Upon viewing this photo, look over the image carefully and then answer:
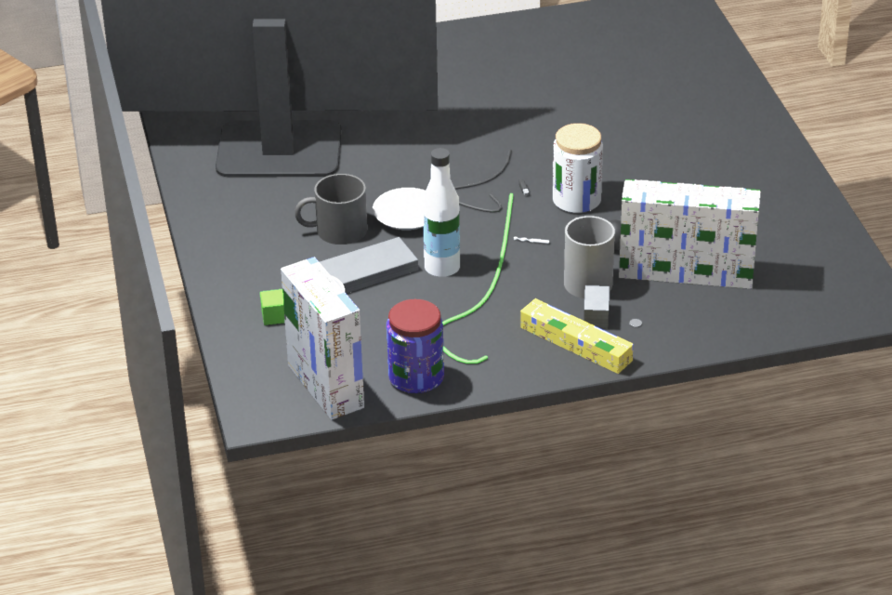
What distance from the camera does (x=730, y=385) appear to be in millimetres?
4786

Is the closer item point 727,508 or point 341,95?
point 341,95

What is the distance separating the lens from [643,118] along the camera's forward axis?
418.1 centimetres

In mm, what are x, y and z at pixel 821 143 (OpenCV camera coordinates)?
(907, -371, 5482)

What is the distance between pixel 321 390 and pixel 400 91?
2.365 feet

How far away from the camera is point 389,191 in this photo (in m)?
4.01

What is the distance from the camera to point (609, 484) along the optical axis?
4552 mm

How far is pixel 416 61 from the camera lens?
399.2 cm

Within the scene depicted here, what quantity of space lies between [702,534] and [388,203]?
989 mm

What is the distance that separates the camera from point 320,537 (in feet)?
14.59

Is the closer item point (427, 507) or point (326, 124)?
point (326, 124)

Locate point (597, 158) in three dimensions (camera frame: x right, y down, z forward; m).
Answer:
(0.260, -0.238, 3.892)

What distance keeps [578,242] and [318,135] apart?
0.61 metres

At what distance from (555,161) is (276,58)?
1.704 feet

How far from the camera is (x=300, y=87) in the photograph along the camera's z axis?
4029mm

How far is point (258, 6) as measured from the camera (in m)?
3.93

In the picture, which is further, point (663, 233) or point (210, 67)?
point (210, 67)
